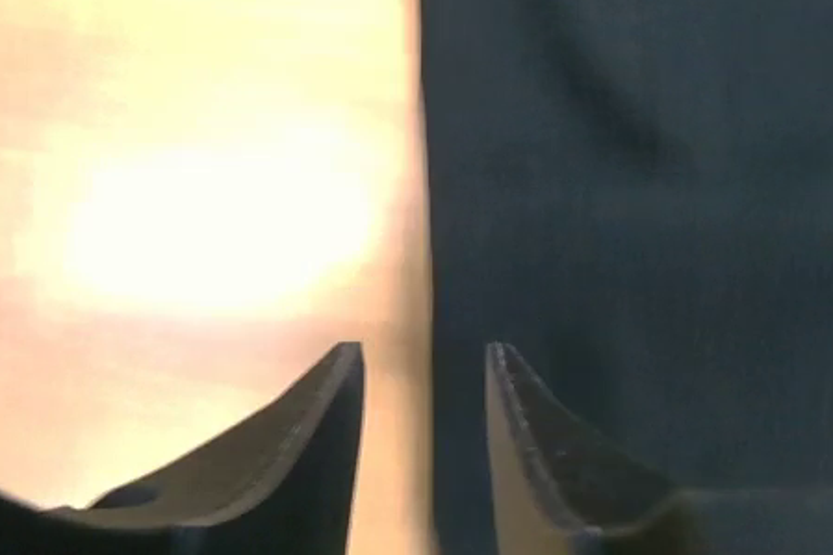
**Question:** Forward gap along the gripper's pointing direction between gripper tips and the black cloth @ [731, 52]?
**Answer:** 11.5 centimeters

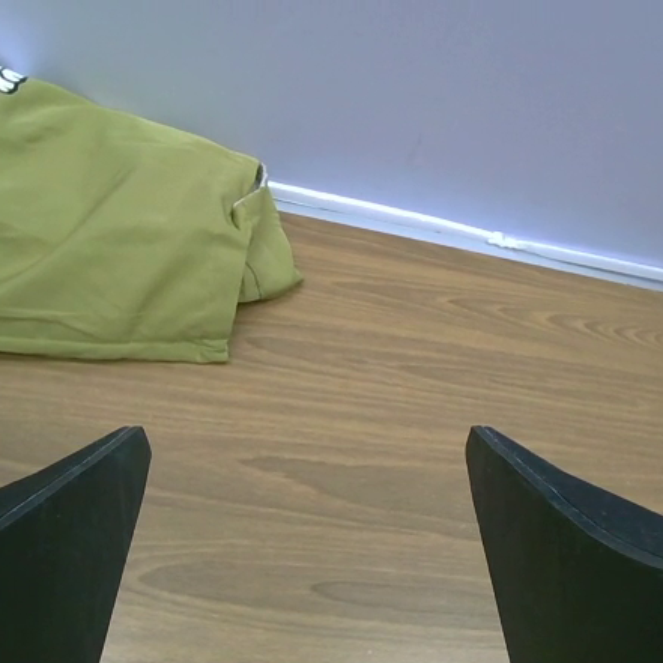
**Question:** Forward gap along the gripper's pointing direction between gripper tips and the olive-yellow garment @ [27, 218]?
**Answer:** 22.7 centimeters

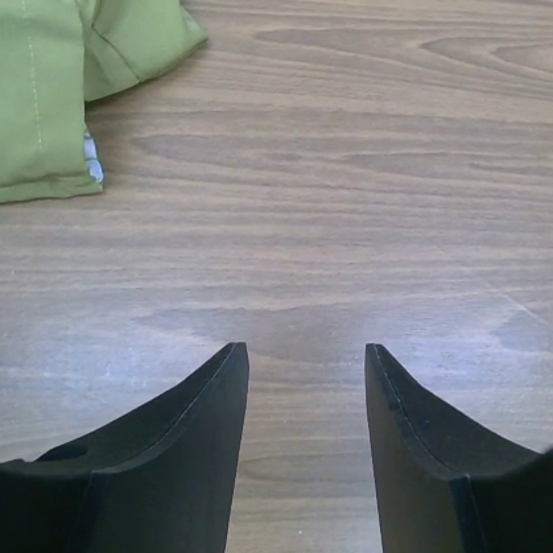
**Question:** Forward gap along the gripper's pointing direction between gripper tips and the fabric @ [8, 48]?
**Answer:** 13.5 centimeters

